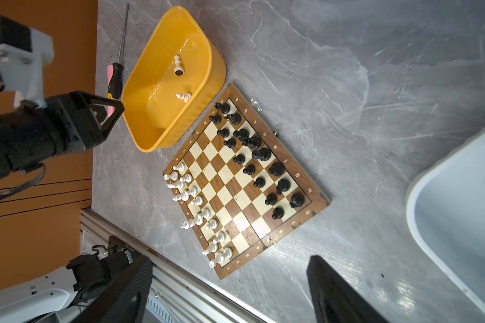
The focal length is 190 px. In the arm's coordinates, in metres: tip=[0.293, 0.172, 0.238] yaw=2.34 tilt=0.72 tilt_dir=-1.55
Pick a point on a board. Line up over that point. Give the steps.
Board: pixel (221, 185)
Where the gripper would land: (306, 193)
Gap right in the image ≈ -0.146 m
Gap up in the image ≈ 0.000 m
Image right, in the arm's axes = (cos(yaw), sin(yaw)) = (cos(2.34), sin(2.34)) = (-0.696, 0.718)
Image up, in the arm's axes = (-sin(yaw), cos(yaw)) = (-0.718, -0.696)
Move = gap right * image right + gap up * image up = -0.146 * (-0.696, 0.718) + 0.000 * (-0.718, -0.696) = (0.102, -0.105) m
Target = tip + move = (0.293, 0.172) + (0.102, -0.105) = (0.395, 0.067) m
Length of the move = sqrt(0.102^2 + (-0.105)^2) = 0.146 m
Lined up to begin with (within 0.02 m)? 0.146 >= 0.02, so no
